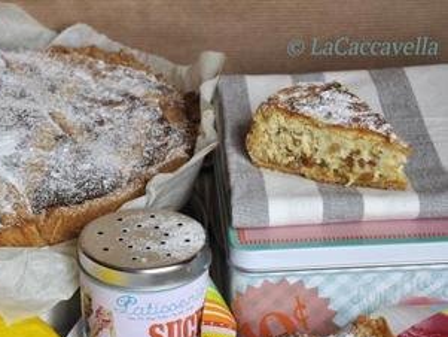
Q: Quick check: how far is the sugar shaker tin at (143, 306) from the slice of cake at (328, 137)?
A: The segment joining the sugar shaker tin at (143, 306) and the slice of cake at (328, 137) has a length of 0.148 meters.
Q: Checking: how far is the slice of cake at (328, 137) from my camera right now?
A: The camera sees the slice of cake at (328, 137) at a depth of 0.844 meters.
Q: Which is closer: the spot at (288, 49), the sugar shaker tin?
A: Of the spot at (288, 49) and the sugar shaker tin, the camera is closer to the sugar shaker tin.
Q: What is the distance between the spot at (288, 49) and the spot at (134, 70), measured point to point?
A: The distance of the spot at (288, 49) from the spot at (134, 70) is about 0.121 meters.
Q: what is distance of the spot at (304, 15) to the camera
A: From where the picture was taken, the spot at (304, 15) is about 1.055 meters away.
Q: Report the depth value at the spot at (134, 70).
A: In this image, the depth of the spot at (134, 70) is roughly 1.026 meters.
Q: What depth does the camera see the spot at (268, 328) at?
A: The camera's distance to the spot at (268, 328) comes out to 0.857 meters.
